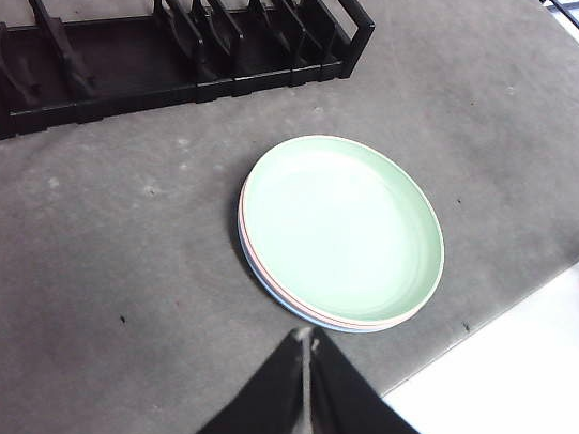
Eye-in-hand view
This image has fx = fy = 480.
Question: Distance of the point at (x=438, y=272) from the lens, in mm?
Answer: 461 millimeters

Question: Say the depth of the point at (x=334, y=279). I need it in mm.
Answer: 452 millimeters

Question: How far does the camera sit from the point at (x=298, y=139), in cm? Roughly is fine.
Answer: 49 centimeters

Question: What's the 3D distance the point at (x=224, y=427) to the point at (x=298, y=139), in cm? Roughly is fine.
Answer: 42 centimeters

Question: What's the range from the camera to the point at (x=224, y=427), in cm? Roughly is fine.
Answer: 8 centimeters

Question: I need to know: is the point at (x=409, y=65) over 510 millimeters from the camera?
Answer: yes

